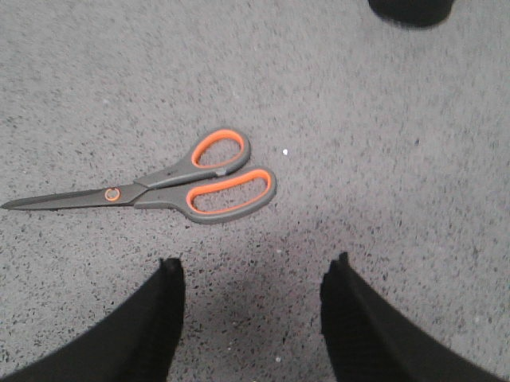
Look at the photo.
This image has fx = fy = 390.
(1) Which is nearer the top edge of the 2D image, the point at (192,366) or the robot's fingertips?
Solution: the robot's fingertips
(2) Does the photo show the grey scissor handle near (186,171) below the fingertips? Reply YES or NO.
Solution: NO
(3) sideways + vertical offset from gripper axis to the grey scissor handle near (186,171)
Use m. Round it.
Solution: 0.05 m to the left, then 0.03 m down
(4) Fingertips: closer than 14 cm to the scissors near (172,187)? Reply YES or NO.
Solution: NO
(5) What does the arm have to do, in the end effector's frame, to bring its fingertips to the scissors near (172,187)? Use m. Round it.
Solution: 0.06 m to the left, then 0.04 m down, then 0.18 m forward
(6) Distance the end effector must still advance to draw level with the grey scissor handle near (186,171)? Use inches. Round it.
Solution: ~7 in
